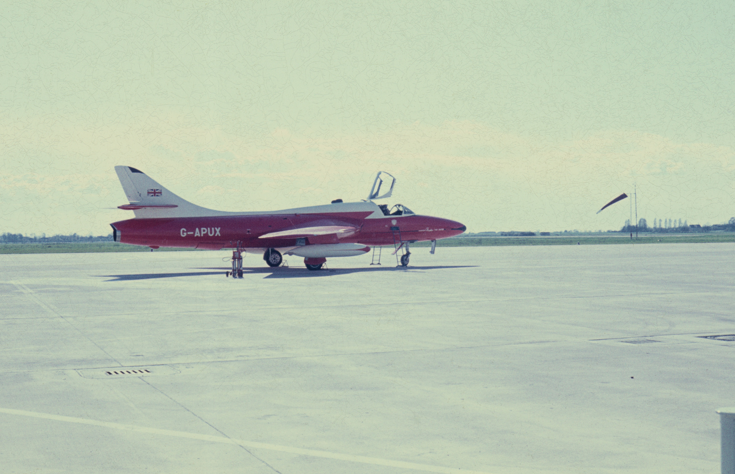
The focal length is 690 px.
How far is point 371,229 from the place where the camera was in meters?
32.7

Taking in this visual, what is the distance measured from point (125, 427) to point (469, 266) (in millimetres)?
28580

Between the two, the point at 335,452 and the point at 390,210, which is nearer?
the point at 335,452

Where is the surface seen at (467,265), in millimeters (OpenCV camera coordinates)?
(5015, 1438, 34344)

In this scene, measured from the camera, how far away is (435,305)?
16516 millimetres

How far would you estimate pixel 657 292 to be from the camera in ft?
63.0

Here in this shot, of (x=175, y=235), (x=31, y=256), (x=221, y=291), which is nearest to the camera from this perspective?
(x=221, y=291)

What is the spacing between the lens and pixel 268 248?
1304 inches

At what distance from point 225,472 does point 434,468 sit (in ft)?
5.06

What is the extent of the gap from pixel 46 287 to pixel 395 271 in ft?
45.2

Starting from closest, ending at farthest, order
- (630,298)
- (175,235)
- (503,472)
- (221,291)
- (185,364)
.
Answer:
(503,472), (185,364), (630,298), (221,291), (175,235)

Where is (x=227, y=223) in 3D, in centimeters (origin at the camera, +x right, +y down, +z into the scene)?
(-652, -63, 3212)

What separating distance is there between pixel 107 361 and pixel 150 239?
22.7m

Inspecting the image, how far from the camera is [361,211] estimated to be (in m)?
32.7

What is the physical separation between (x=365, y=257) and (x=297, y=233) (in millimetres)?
16536

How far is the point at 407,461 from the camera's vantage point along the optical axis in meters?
5.27

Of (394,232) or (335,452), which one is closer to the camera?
(335,452)

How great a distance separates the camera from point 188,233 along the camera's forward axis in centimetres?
3166

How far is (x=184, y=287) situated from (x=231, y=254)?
3143cm

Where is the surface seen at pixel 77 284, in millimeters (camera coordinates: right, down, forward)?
(-10480, 1706, 24828)

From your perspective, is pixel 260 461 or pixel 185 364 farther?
pixel 185 364

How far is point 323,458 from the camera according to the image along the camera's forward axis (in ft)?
17.5

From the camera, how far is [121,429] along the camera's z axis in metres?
6.12
